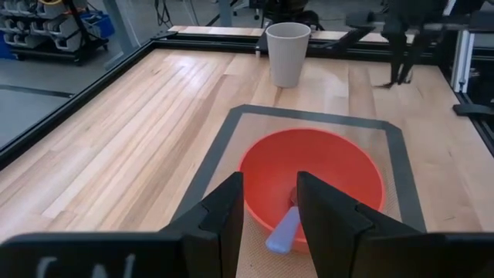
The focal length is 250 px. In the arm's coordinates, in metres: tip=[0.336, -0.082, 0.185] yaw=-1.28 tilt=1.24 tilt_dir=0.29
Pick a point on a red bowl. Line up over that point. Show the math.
Red bowl: at (312, 150)
Going straight down, the gripper lands: below the picture
Gap right in the picture ≈ 0.073 m
Gap up in the picture ≈ 0.173 m
Picture right, in the arm's axes = (cos(yaw), sin(yaw)) = (cos(-1.28), sin(-1.28)) = (0.287, -0.958)
Picture up, in the arm's axes = (-sin(yaw), cos(yaw)) = (0.958, 0.287)
Move = gap right × picture right + gap up × picture up = 0.073 × (0.287, -0.958) + 0.173 × (0.958, 0.287) = (0.187, -0.020) m
New position = tip + move = (0.336, -0.082) + (0.187, -0.020) = (0.523, -0.102) m
Distance to move = √(0.187² + (-0.020)²) = 0.188 m
Already lined up (within 0.02 m)? 0.188 ≥ 0.02, so no
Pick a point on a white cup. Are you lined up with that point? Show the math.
White cup: at (292, 45)
Going straight down, the gripper lands: below the picture
Gap right in the picture ≈ 0.068 m
Gap up in the picture ≈ 0.392 m
Picture right, in the arm's axes = (cos(yaw), sin(yaw)) = (cos(-1.28), sin(-1.28)) = (0.287, -0.958)
Picture up, in the arm's axes = (-sin(yaw), cos(yaw)) = (0.958, 0.287)
Move = gap right × picture right + gap up × picture up = 0.068 × (0.287, -0.958) + 0.392 × (0.958, 0.287) = (0.395, 0.047) m
New position = tip + move = (0.336, -0.082) + (0.395, 0.047) = (0.731, -0.035) m
Distance to move = √(0.395² + 0.047²) = 0.398 m
Lined up (within 0.02 m)? 0.398 ≥ 0.02, so no
